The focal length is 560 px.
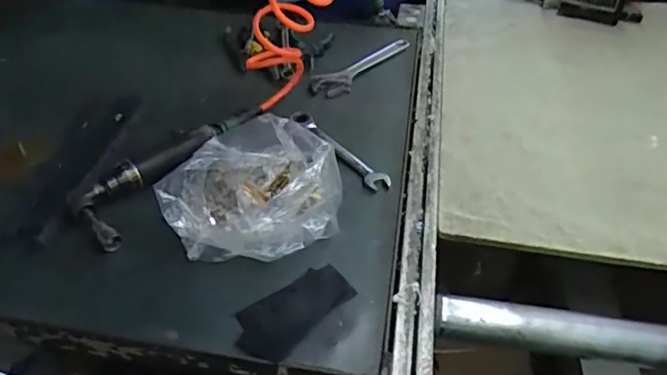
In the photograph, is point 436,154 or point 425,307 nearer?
point 425,307

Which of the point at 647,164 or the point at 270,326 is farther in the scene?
the point at 647,164

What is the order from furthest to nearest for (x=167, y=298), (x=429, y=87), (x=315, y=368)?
(x=429, y=87), (x=167, y=298), (x=315, y=368)

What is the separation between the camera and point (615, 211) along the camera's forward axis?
2.350ft

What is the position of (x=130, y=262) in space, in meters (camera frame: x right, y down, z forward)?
(-0.229, 0.084, 0.627)

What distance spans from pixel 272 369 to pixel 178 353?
9.2cm

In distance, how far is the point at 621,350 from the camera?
0.586 meters

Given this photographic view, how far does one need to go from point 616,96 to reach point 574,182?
0.760 ft

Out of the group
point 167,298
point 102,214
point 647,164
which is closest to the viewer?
point 167,298

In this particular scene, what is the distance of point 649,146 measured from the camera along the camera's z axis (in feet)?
2.695

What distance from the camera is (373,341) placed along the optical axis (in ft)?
1.813

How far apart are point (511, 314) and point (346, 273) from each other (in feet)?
0.606

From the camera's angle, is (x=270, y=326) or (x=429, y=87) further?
(x=429, y=87)

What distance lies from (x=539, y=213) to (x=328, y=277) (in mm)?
298

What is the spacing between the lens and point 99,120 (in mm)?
808

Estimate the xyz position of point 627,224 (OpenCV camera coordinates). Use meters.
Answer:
(0.368, 0.046, 0.695)

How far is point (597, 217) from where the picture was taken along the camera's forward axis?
27.64 inches

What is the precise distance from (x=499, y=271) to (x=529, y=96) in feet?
1.335

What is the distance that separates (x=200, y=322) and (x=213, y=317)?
0.014m

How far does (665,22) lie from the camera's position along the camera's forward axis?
45.12 inches

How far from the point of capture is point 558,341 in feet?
1.954

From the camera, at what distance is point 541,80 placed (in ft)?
3.078

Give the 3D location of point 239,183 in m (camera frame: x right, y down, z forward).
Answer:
(-0.113, -0.005, 0.667)
